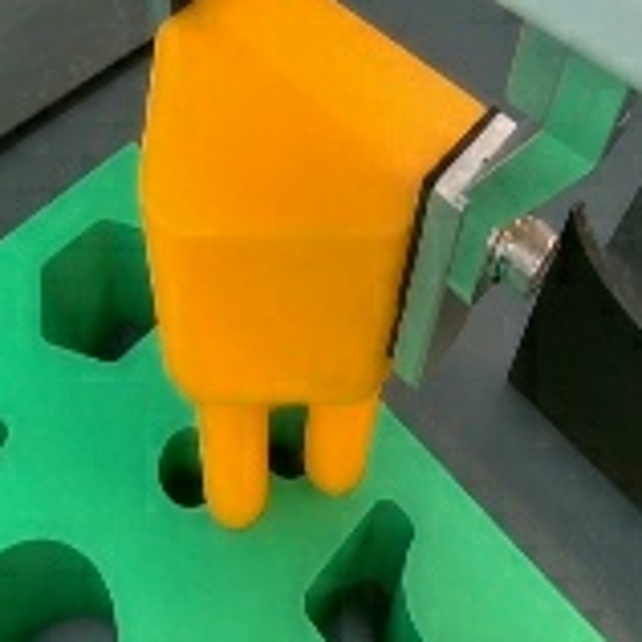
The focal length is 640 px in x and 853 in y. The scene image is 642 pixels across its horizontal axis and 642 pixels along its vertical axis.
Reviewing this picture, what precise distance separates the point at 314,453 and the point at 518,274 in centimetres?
8.7

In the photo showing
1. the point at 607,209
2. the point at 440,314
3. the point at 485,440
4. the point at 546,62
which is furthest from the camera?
the point at 607,209

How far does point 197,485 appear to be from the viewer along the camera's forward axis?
227 millimetres

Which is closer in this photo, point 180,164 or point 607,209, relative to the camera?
point 180,164

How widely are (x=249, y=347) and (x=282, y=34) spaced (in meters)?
0.05

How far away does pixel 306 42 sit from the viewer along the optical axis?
0.453ft

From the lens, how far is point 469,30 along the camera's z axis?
0.41 m

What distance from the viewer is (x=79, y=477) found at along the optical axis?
0.640ft

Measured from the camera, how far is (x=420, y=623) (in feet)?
0.59

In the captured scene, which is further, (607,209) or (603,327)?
(607,209)

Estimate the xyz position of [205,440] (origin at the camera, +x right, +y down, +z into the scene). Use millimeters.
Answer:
(-31, 24, 168)

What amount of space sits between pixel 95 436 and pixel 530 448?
0.17 meters

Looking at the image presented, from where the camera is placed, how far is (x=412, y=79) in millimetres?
135

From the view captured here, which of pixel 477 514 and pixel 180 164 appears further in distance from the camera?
pixel 477 514

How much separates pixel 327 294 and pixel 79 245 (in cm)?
15.6

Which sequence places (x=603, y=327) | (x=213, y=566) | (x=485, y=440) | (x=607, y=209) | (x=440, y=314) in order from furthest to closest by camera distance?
1. (x=607, y=209)
2. (x=485, y=440)
3. (x=603, y=327)
4. (x=213, y=566)
5. (x=440, y=314)

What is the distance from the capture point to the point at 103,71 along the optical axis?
1.238 ft

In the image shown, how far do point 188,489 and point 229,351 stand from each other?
0.10m

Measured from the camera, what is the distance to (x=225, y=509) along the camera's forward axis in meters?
0.18

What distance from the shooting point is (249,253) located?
11.7 cm

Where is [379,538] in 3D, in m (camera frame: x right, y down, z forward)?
(0.019, 0.054, 0.211)

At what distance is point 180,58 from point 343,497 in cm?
11.2

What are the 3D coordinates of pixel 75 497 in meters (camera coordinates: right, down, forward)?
(-0.077, 0.042, 0.192)
